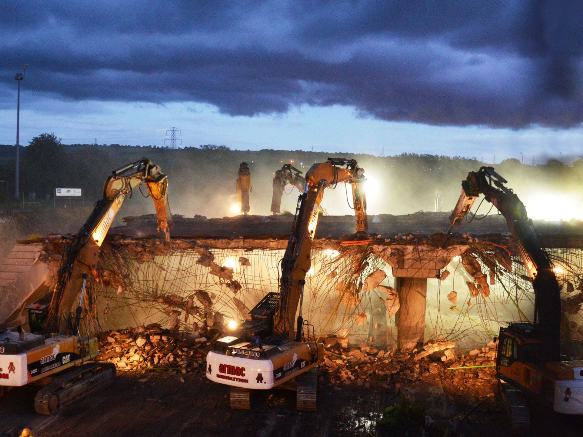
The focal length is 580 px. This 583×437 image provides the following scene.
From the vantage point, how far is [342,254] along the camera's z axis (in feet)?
58.8

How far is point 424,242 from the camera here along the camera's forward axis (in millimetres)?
17316

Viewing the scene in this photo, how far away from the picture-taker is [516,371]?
1275cm

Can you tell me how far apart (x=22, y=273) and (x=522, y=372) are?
1505 centimetres

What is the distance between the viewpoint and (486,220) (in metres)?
27.6

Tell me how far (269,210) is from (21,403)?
4033 centimetres

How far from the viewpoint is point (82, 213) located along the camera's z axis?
4252cm

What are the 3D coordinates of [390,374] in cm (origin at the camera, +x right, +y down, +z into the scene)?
(268, 422, 1576)

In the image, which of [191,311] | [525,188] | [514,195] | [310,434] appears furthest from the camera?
[525,188]

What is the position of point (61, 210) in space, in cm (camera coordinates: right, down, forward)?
(-1662, -60, 4136)

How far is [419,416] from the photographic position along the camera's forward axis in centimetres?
1273

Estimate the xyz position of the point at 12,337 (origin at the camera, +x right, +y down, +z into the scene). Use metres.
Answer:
(-6.29, 2.68, 12.82)

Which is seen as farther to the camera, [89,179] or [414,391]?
[89,179]

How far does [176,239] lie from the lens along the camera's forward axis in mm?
18815

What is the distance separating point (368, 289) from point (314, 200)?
154 inches

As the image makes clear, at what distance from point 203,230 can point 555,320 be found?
539 inches

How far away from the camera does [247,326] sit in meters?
14.0

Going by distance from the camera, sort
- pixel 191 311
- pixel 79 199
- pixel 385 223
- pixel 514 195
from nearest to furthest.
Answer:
pixel 514 195, pixel 191 311, pixel 385 223, pixel 79 199

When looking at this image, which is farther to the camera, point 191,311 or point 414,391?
point 191,311

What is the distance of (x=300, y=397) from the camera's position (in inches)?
521

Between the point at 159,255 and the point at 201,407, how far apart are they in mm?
6418

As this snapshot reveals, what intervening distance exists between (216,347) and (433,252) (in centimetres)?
758

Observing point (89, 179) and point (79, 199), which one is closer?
point (79, 199)
